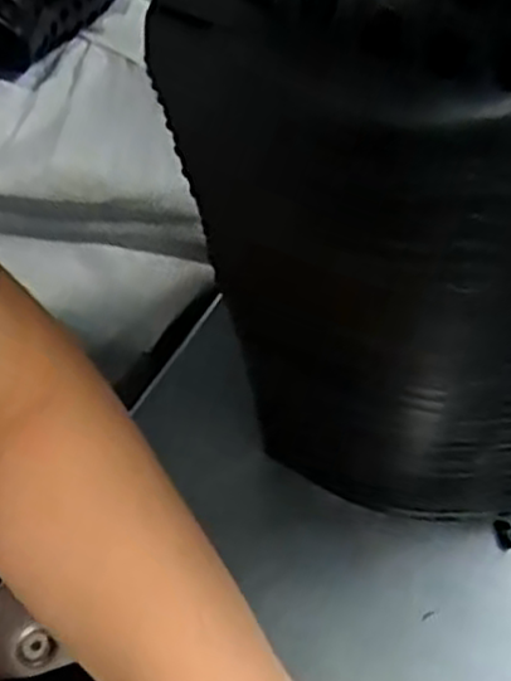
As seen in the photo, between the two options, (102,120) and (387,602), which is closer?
(387,602)

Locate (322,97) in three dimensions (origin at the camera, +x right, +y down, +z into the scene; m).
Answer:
(0.017, -0.061, 0.224)

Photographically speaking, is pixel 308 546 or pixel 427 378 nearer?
pixel 427 378

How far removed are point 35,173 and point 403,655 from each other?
323 mm

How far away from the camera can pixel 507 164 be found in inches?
8.16

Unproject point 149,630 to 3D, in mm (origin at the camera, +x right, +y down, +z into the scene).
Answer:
(-33, 91, 276)

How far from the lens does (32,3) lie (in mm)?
514

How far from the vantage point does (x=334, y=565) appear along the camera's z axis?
0.397 m

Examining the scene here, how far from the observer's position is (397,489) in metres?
0.385

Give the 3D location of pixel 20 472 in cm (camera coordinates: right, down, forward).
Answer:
(-7.6, 4.3, 28.9)

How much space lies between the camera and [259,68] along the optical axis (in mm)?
227

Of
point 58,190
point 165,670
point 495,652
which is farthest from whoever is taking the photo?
point 58,190

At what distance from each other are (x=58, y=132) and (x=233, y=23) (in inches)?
12.40

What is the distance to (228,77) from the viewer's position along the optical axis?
0.765 feet

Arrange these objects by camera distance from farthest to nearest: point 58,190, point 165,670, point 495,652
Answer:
point 58,190 → point 495,652 → point 165,670

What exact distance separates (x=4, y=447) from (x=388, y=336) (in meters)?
0.128

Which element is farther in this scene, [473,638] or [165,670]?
[473,638]

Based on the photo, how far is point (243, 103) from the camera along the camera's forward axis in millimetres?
237

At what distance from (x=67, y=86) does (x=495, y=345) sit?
35.8cm

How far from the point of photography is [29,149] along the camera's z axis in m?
0.511

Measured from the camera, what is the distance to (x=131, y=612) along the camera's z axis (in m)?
0.278

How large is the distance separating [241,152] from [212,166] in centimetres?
1.2

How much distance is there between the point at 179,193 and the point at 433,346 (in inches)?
9.86
